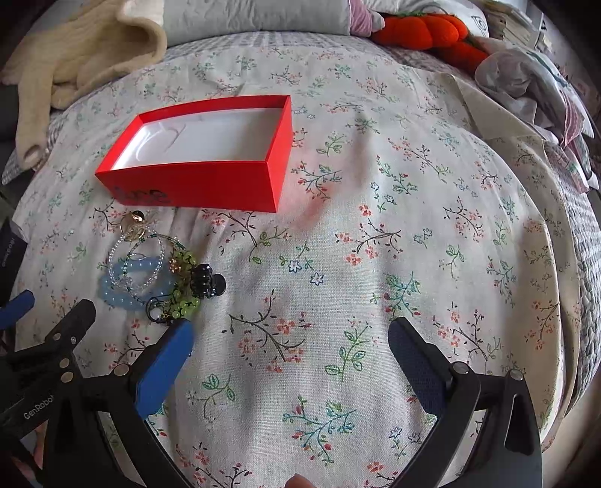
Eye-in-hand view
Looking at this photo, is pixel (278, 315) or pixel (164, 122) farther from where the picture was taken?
pixel (164, 122)
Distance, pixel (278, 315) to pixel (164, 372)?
about 9.0 cm
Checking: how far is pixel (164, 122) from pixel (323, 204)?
about 19.9 cm
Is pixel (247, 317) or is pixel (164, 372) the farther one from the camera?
pixel (247, 317)
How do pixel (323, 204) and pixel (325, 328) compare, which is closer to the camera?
pixel (325, 328)
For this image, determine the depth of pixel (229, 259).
about 16.7 cm
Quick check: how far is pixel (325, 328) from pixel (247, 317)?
about 5.3 cm
